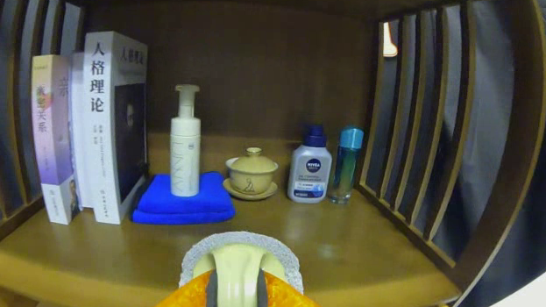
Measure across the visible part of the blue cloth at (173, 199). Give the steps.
Physical span ~ 11.8 cm
Edge pixels: (139, 201), (229, 196)
Span in pixels = sqrt((229 - 139)**2 + (201 - 196)**2) = 90 px
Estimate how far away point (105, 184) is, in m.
0.31
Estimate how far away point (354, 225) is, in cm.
36.3
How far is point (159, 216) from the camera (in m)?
0.34
